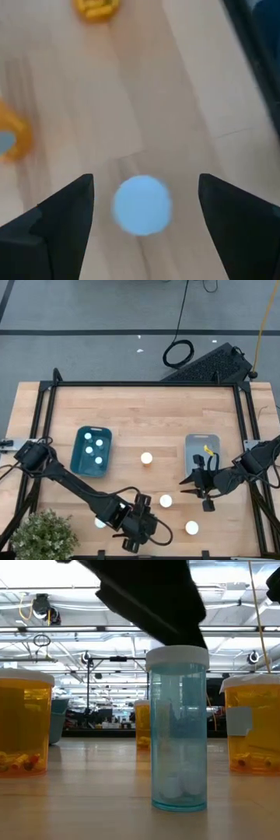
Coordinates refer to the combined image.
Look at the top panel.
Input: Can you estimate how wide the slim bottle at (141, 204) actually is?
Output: 27 mm.
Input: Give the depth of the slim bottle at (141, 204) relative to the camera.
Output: 112 mm.
